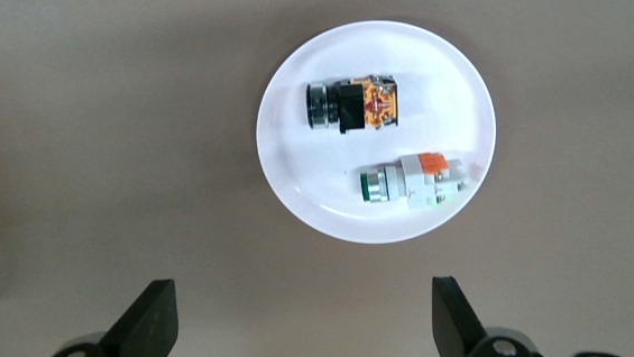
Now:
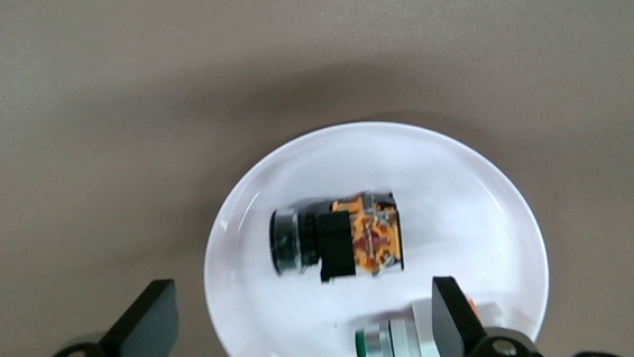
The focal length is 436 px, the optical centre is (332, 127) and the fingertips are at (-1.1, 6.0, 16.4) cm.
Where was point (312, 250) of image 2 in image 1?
[335, 111]
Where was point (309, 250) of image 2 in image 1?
[333, 111]
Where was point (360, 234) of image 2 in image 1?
[369, 100]
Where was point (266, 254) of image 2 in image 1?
[303, 114]
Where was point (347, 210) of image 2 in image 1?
[360, 83]
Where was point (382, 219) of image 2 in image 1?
[385, 89]
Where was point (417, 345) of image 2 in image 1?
[403, 179]
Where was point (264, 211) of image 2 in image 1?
[300, 86]
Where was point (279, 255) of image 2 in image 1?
[313, 113]
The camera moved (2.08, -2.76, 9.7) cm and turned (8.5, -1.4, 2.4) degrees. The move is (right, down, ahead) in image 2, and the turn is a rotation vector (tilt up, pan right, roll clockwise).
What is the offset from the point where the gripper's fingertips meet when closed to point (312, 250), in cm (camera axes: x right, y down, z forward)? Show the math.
Same point in image 1: (335, 111)
Lens distortion: small
Without the rotation = (335, 111) rotated by (-8.5, 1.4, -2.4) degrees = (346, 176)
Parallax in y = 176 - 250 = -74 px
Pixels from centre = 176 - 127 = 49 px
Depth = (focal length * move down - pixels from centre * move ahead) / parallax = (436 * (-2.76) - 49 * 9.7) / (-74) = (-1203.36 - 475.3) / (-74) = -1678.66 / (-74) = 22.7 cm
Right of the camera = (x - centre x) * depth / focal length = (312 - 332) * 22.7 / 436 = -1.0 cm
Down from the camera = (y - centre y) * depth / focal length = (250 - 127) * 22.7 / 436 = 6.4 cm
Offset = (right, down, depth) - fingertips = (-1.0, 6.4, 22.7) - (-1.1, 6.0, 16.4) = (0.1, 0.4, 6.3) cm
Between the fingers? no
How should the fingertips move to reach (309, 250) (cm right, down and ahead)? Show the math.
Same point in image 1: (333, 111)
Lens distortion: small
Without the rotation = (333, 111) rotated by (-8.5, 1.4, -2.4) degrees = (344, 176)
Parallax in y = 176 - 250 = -74 px
Pixels from centre = 176 - 127 = 49 px
Depth = (focal length * move down - pixels from centre * move ahead) / parallax = (436 * (-2.76) - 49 * 9.7) / (-74) = (-1203.36 - 475.3) / (-74) = -1678.66 / (-74) = 22.7 cm
Right of the camera = (x - centre x) * depth / focal length = (309 - 332) * 22.7 / 436 = -1.2 cm
Down from the camera = (y - centre y) * depth / focal length = (250 - 127) * 22.7 / 436 = 6.4 cm
Offset = (right, down, depth) - fingertips = (-1.2, 6.4, 22.7) - (-1.1, 6.0, 16.4) = (-0.1, 0.4, 6.3) cm
Between the fingers? no
